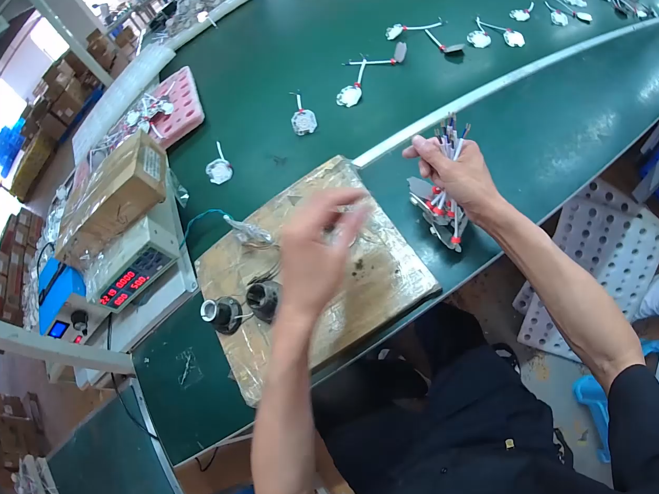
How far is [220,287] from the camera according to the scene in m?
0.524

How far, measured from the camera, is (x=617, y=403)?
0.688ft

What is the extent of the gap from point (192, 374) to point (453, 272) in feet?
1.539

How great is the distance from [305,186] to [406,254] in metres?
0.208

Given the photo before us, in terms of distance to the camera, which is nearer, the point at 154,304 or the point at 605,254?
the point at 154,304

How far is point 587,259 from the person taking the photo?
74.8 cm

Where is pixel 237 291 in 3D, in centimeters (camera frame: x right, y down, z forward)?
(-15.1, 6.9, 50.7)

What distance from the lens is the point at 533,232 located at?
1.015 feet

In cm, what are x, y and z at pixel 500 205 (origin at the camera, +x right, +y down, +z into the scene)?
(19.1, -5.0, 32.7)

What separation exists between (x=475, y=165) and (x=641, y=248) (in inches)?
31.30

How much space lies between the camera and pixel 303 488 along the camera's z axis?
0.306m

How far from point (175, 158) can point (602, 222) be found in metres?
1.197

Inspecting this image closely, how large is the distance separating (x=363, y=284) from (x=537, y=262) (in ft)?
0.755

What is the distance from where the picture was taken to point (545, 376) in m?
0.891

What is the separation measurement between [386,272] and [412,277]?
0.125ft

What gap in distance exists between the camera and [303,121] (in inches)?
23.88

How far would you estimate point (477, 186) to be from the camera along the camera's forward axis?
335 mm

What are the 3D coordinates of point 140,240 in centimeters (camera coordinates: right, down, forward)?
(-32.5, -1.6, 48.1)

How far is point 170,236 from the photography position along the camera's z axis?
21.86 inches
